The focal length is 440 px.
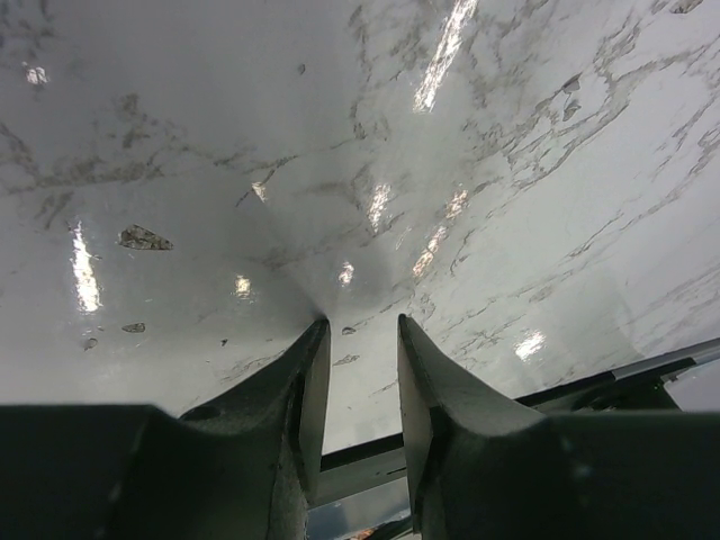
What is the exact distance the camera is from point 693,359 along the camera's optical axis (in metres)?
0.552

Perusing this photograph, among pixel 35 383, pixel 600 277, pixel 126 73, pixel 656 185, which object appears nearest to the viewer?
pixel 126 73

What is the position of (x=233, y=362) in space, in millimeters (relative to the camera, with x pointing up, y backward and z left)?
(-31, -148, 45)

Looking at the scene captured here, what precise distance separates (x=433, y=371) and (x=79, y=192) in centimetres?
7.7

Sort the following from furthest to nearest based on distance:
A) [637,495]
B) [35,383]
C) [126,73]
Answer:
[35,383] → [126,73] → [637,495]

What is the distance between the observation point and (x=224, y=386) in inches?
6.32

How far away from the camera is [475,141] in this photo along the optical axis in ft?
0.343

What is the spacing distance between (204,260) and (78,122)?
0.136 ft

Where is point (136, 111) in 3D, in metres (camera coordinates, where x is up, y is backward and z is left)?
(0.026, -0.071, 0.037)

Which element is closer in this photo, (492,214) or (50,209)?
(50,209)

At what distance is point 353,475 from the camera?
1.171 feet

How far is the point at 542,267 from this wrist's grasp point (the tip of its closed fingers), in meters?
0.080

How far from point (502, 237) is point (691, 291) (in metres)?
0.232

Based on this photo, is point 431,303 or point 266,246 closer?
point 266,246

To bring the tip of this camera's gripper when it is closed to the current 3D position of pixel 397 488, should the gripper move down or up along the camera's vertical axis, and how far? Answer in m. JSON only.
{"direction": "down", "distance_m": 0.225}

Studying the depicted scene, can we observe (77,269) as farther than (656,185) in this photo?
No

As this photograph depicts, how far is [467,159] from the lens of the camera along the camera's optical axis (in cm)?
10.9

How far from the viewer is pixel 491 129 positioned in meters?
0.104

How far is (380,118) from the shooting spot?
9.0 centimetres

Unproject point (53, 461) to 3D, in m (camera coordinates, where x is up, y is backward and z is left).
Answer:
(-0.014, -0.031, 0.023)

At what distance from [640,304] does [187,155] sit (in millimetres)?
284

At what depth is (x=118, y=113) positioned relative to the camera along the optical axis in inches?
2.76

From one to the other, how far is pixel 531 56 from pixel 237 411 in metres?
0.089

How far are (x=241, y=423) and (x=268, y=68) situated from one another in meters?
0.057

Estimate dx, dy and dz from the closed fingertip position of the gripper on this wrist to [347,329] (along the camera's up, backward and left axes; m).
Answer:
(-0.002, -0.009, 0.005)

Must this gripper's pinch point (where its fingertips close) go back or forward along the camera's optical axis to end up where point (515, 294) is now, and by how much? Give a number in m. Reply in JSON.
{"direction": "forward", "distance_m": 0.039}

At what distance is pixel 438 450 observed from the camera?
0.062 m
